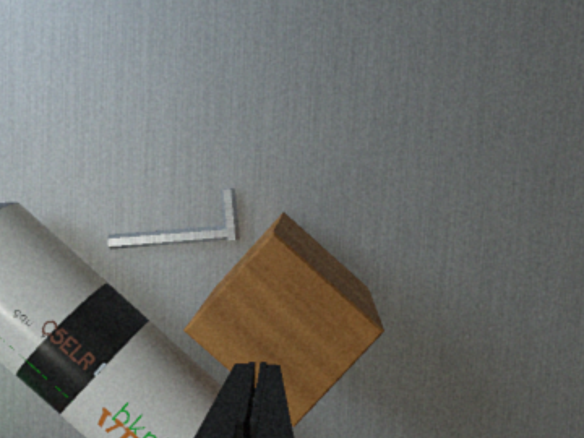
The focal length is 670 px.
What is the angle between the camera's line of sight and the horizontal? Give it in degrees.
84 degrees
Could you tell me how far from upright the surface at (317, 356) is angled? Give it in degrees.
90 degrees
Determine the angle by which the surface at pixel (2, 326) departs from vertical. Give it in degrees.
80 degrees
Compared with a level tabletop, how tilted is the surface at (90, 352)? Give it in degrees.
24 degrees
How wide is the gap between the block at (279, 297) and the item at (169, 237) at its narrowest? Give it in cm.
0.7 cm
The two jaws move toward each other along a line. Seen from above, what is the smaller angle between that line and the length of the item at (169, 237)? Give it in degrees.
7 degrees
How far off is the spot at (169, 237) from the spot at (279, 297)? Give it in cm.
9.0 cm
